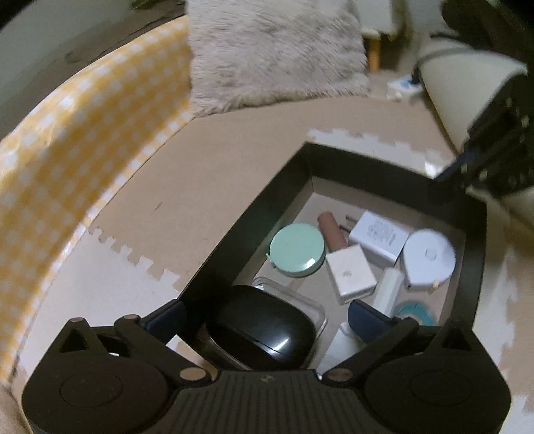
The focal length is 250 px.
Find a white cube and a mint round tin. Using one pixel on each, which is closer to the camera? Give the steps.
White cube: at (350, 274), depth ≈ 18.5 cm
Mint round tin: at (297, 250), depth ≈ 21.6 cm
Compare the depths: 18.5 < 21.6
Closer: white cube
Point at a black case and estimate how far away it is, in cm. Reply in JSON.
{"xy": [261, 329], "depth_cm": 15.1}
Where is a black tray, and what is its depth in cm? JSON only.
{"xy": [474, 267], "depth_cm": 13.5}
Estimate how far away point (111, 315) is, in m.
0.240
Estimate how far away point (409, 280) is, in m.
0.177
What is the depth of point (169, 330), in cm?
11.5
